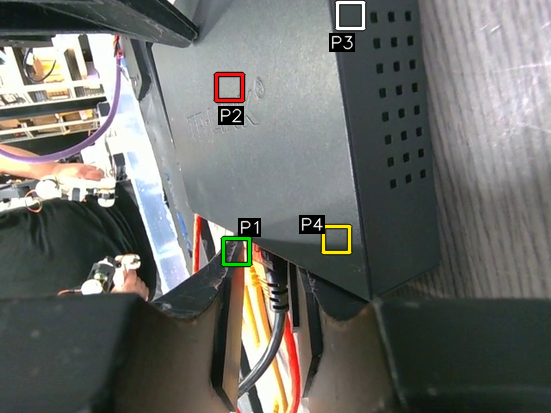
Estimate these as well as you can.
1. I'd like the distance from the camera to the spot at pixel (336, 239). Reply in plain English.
The camera depth at the spot at pixel (336, 239) is 81 mm.
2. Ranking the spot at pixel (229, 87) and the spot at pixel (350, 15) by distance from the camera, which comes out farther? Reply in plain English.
Checking the spot at pixel (229, 87) against the spot at pixel (350, 15), the farther from the camera turns out to be the spot at pixel (229, 87).
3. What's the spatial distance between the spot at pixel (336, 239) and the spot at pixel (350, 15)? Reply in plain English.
As the crow flies, the spot at pixel (336, 239) to the spot at pixel (350, 15) is 48 mm.
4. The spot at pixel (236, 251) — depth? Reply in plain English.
Looking through the camera, the spot at pixel (236, 251) is about 125 mm away.
